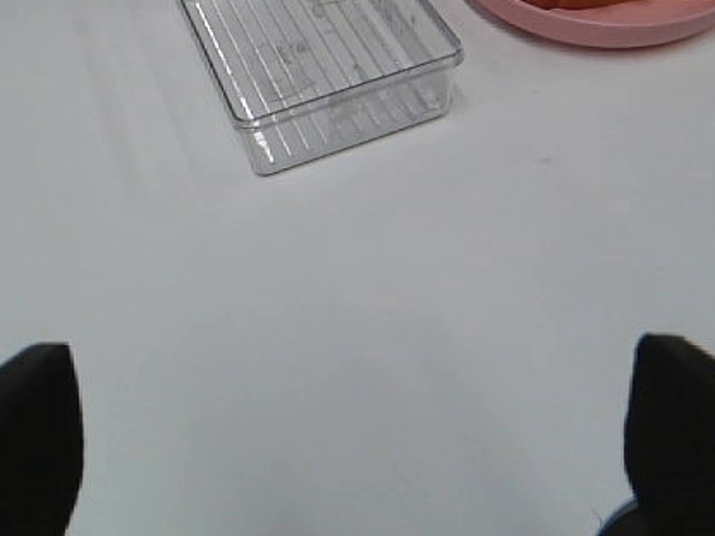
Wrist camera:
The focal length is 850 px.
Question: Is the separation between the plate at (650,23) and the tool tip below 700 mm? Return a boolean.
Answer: True

